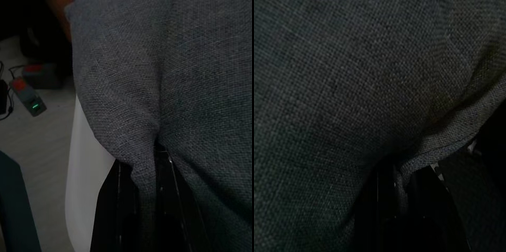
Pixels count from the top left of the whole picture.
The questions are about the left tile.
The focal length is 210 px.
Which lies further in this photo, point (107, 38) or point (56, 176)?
point (56, 176)

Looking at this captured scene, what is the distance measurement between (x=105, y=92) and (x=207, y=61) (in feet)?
0.147

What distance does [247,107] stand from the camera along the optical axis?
8.0 centimetres

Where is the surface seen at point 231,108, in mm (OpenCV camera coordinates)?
(41, -7, 83)

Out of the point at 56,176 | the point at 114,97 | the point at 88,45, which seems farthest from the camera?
the point at 56,176

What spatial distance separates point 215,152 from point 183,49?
0.049 metres

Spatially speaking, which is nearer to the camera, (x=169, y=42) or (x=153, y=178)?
(x=153, y=178)

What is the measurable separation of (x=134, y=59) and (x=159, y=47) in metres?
0.014

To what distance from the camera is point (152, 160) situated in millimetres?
79

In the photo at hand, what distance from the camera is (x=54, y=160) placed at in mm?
891

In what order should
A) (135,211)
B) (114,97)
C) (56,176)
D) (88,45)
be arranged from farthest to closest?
1. (56,176)
2. (88,45)
3. (114,97)
4. (135,211)

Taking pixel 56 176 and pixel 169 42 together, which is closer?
pixel 169 42

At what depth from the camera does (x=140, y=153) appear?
78 mm

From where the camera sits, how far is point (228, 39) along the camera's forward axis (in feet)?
0.294

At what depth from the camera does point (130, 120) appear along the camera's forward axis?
8.4cm

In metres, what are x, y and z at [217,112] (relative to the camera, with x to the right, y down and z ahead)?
(0.036, -0.005, 0.086)

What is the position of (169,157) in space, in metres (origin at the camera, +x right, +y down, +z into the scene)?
(0.017, 0.013, 0.087)

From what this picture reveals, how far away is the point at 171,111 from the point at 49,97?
3.421 feet

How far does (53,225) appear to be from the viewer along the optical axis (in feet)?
2.527

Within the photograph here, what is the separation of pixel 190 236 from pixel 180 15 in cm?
9.6

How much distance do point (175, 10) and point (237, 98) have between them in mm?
56

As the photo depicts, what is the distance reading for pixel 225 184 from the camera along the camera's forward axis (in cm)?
7.9

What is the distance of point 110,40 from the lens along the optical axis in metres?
0.107
